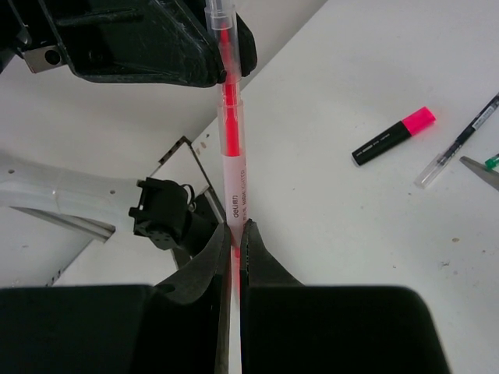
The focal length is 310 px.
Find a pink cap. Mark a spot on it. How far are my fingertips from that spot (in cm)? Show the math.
Where the fingertips would meet: at (240, 229), depth ~ 14.9 cm
Pink cap: at (422, 118), depth ~ 37.3 cm
Ahead = object depth - fingertip depth = 37.3 - 14.9 = 22.4 cm
Right of the fingertips ~ 21.4 cm
Down from the fingertips ~ -10.5 cm
Straight-line distance = sqrt(ahead**2 + right**2 + down**2) = sqrt(22.4**2 + 21.4**2 + (-10.5)**2) = 32.7 cm
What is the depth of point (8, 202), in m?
0.387
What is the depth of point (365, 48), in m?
0.512
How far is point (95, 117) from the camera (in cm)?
65.1
